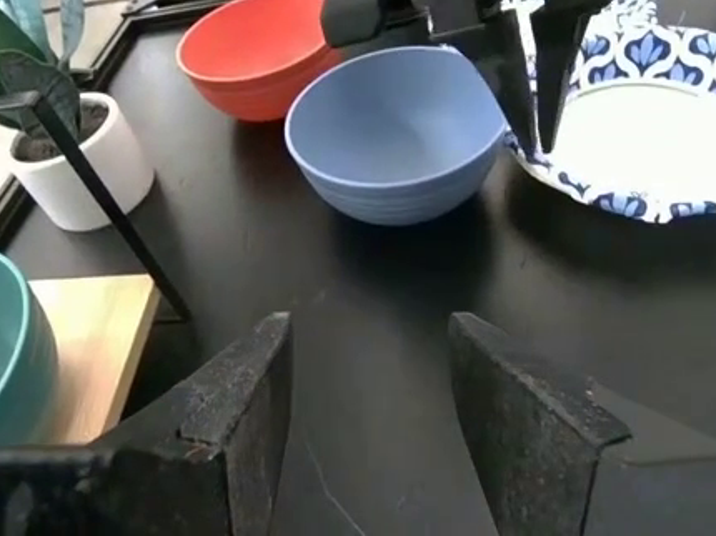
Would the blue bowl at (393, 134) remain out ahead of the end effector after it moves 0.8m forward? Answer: no
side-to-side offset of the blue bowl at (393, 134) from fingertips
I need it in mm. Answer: 44mm right
